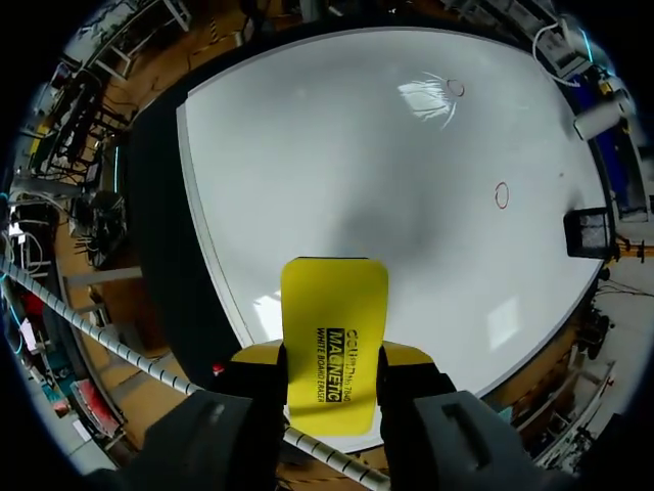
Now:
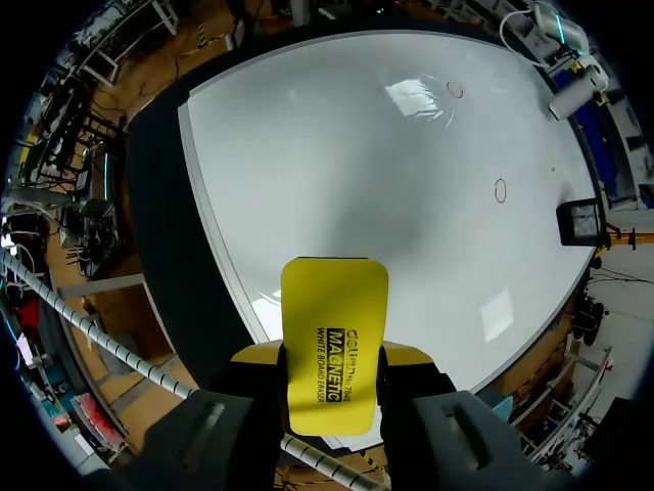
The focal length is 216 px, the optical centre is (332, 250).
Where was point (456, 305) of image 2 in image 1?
[455, 314]
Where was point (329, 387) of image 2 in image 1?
moved
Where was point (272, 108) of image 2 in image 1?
[266, 107]
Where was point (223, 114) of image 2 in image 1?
[218, 113]
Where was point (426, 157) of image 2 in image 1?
[426, 155]
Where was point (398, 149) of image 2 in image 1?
[395, 147]
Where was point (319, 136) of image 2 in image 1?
[312, 134]
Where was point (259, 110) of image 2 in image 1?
[253, 110]
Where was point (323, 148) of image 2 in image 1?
[315, 147]
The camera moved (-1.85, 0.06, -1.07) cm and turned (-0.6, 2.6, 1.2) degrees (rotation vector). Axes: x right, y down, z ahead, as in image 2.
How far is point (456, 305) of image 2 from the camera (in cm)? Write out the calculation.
Match in image 1: (455, 314)
Lens distortion: too large to triangulate
Estimated depth ≈ 21.7 cm
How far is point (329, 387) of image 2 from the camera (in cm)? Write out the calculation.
Match in image 1: it moved, so can't triangulate
Estimated depth ≈ 8.7 cm
